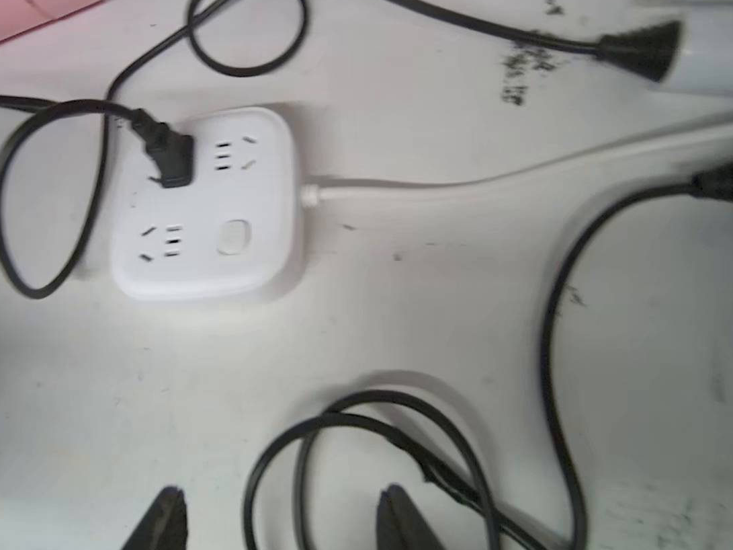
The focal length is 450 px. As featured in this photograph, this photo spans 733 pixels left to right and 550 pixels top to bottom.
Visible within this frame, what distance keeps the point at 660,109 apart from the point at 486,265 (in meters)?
0.11

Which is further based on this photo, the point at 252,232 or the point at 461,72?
the point at 461,72

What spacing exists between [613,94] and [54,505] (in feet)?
1.11

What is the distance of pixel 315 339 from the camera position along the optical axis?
22.2cm

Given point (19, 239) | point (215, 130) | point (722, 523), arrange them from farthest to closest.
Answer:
point (19, 239) > point (215, 130) > point (722, 523)

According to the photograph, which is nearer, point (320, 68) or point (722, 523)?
point (722, 523)

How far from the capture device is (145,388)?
0.22 meters

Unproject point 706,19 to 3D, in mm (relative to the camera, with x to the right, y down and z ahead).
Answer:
(142, -103, 221)

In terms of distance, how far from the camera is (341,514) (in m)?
0.20

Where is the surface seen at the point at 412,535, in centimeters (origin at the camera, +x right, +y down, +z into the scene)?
(0.7, 4.1, 8.3)

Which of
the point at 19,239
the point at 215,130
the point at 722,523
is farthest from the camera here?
the point at 19,239

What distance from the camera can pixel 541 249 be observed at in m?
0.23

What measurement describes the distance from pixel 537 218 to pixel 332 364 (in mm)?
116

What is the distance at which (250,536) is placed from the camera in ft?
0.63

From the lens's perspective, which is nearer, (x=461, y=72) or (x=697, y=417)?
(x=697, y=417)

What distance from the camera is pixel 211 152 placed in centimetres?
22.3

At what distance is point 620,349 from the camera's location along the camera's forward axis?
214 mm

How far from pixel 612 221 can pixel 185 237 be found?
19.8cm

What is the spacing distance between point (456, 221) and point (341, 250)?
0.190 ft

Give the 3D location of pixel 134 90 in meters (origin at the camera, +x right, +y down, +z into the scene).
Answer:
(-0.158, -0.117, 0.277)

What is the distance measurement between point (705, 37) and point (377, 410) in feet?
0.67

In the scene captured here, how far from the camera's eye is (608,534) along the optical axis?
0.640 feet

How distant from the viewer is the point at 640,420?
20.6 cm
